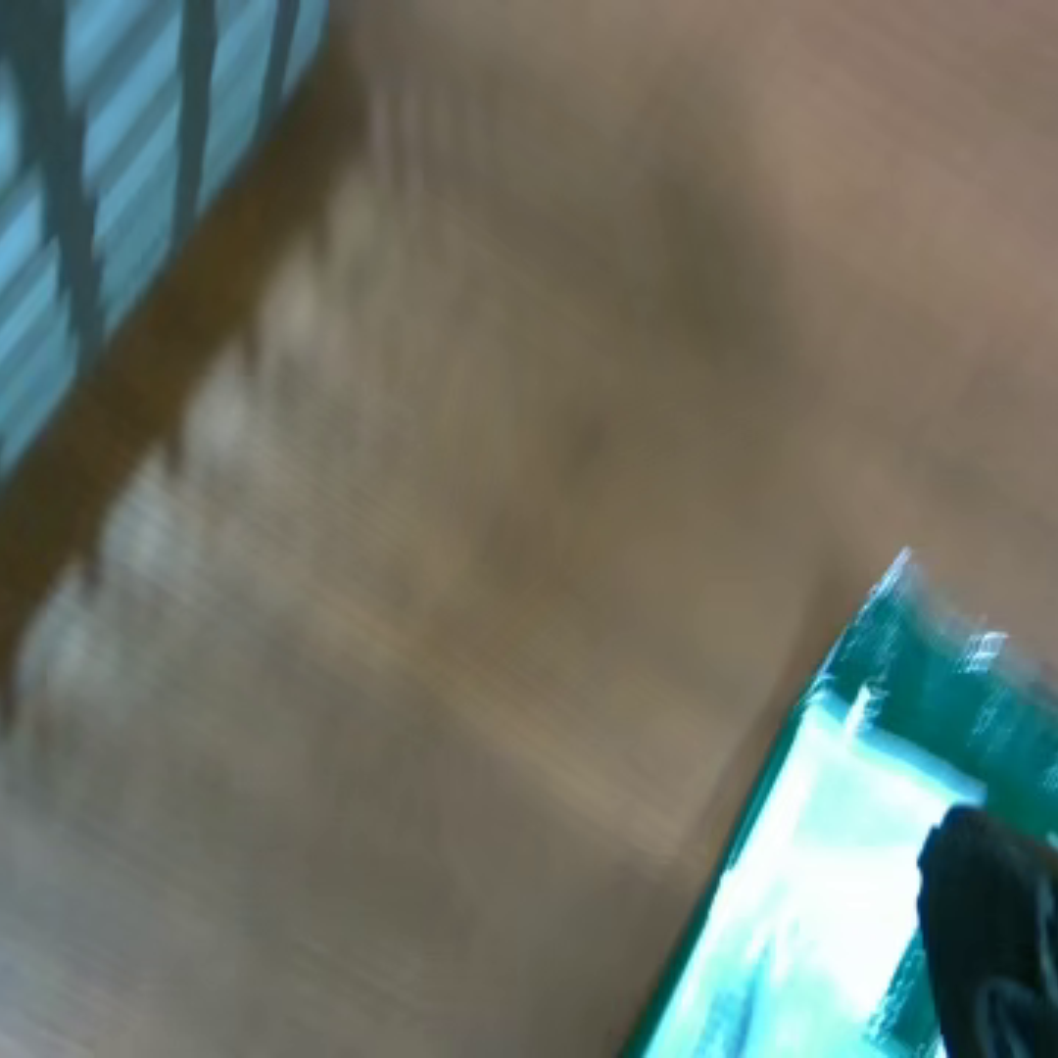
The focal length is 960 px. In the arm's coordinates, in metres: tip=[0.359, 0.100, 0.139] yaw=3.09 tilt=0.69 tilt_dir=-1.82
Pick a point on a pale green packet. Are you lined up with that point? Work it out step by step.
Pale green packet: at (936, 724)
Spot straight below the gripper: (323, 791)
Error right in the image ≈ 0.167 m
Error up in the image ≈ 0.018 m
Image right, in the arm's axes = (cos(yaw), sin(yaw)) = (cos(3.09), sin(3.09)) = (-0.999, 0.052)
Image up, in the arm's axes = (-sin(yaw), cos(yaw)) = (-0.052, -0.999)
Move = error right × image right + error up × image up = 0.167 × (-0.999, 0.052) + 0.018 × (-0.052, -0.999) = (-0.168, -0.009) m
Goal = tip + move = (0.359, 0.100) + (-0.168, -0.009) = (0.191, 0.091) m
Distance to move = √((-0.168)² + (-0.009)²) = 0.168 m
Lined up (within 0.02 m)? 0.168 ≥ 0.02, so no
